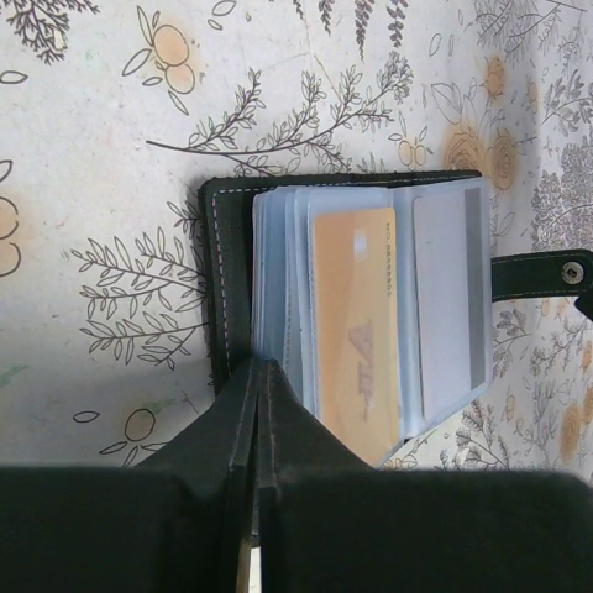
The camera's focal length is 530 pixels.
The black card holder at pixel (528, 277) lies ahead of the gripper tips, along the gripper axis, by 76 mm.
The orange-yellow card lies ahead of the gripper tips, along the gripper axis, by 26 mm.
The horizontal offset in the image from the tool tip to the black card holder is 116 mm to the right.
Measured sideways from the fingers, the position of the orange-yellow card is 28 mm to the right.
